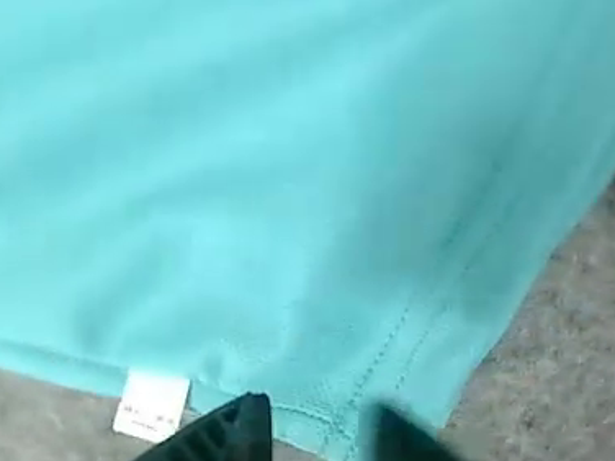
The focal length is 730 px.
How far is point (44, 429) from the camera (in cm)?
20.2
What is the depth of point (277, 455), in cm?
20.4
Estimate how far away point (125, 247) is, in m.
0.176
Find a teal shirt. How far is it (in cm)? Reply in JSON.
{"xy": [270, 149], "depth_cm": 16.7}
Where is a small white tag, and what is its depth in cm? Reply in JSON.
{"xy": [151, 407], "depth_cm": 19.8}
